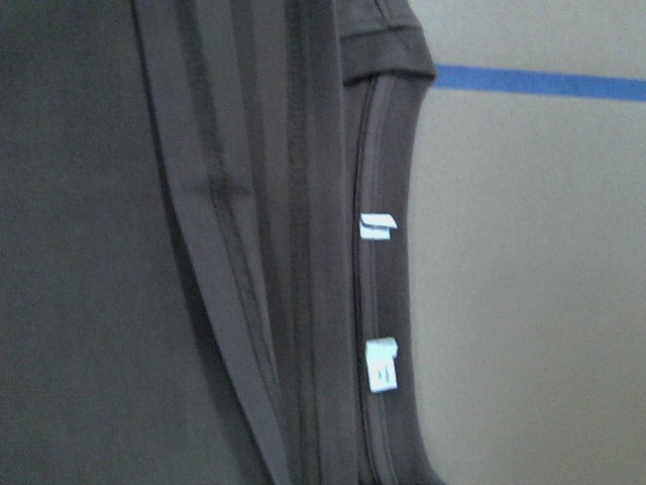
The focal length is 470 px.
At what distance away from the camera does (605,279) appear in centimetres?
21.5

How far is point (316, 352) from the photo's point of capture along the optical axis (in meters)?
0.181

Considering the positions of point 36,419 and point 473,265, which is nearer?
point 36,419

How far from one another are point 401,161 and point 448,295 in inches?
2.36

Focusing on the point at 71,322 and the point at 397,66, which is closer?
the point at 71,322

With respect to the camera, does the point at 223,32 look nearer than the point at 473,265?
Yes

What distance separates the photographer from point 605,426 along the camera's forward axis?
0.216m

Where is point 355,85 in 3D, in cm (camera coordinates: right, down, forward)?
(1.3, -6.2, 18.6)

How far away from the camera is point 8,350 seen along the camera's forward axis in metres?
0.158

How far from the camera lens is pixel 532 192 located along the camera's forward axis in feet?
0.676

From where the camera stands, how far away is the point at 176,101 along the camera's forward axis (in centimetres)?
16.9

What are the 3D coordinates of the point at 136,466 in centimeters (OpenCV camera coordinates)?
(-6.7, 8.1, 16.7)

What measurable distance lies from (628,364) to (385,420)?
12.3cm

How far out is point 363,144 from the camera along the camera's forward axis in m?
0.185

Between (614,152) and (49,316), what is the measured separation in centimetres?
24.5

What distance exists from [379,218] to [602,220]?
10.9 centimetres

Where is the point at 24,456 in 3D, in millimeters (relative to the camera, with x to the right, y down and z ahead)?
(-103, 74, 159)

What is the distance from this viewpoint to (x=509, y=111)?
7.99 inches

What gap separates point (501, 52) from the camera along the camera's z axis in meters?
0.202

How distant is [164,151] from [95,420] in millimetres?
98

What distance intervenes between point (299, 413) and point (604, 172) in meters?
0.173
